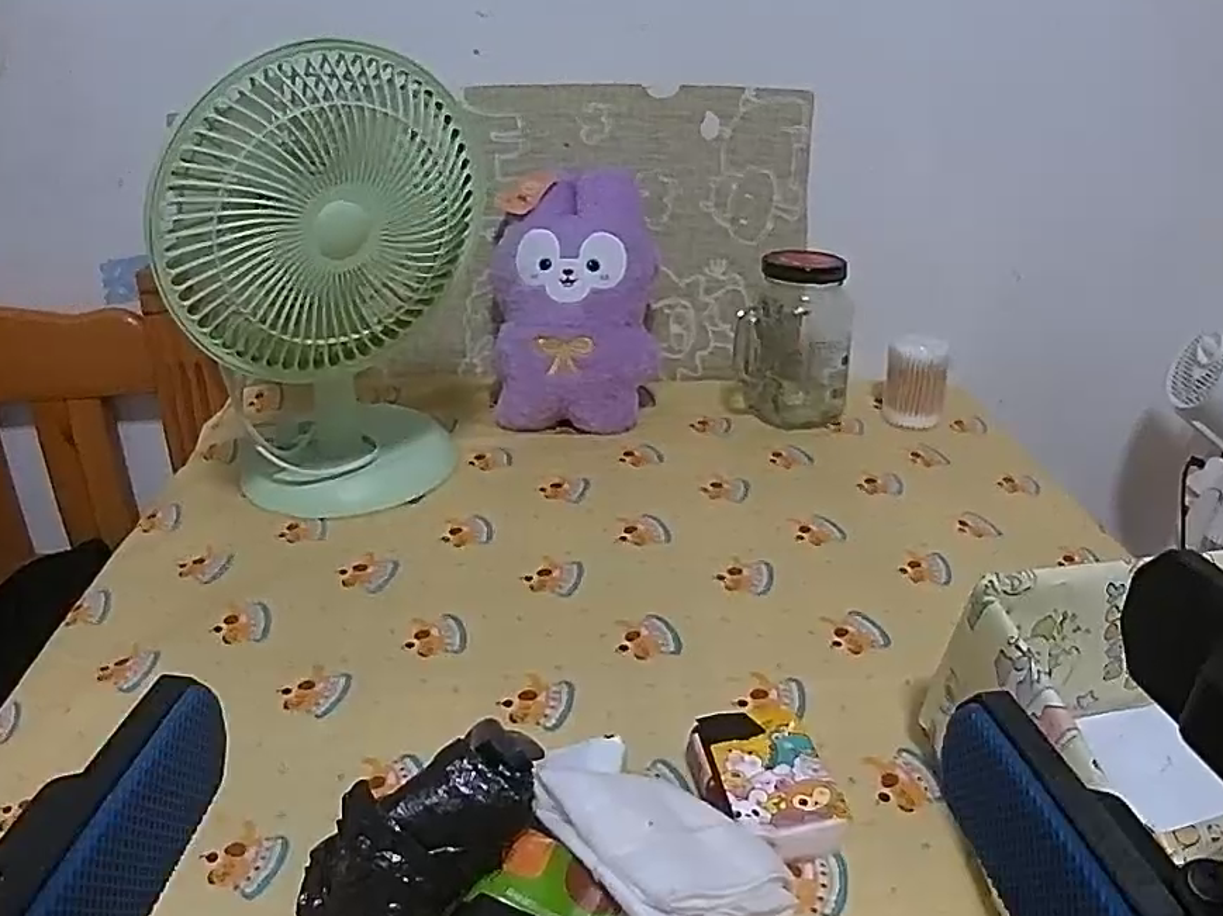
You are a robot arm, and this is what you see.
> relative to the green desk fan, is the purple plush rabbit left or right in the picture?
Right
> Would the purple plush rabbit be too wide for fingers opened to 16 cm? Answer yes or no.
No
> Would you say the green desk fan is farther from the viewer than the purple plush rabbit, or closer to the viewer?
Closer
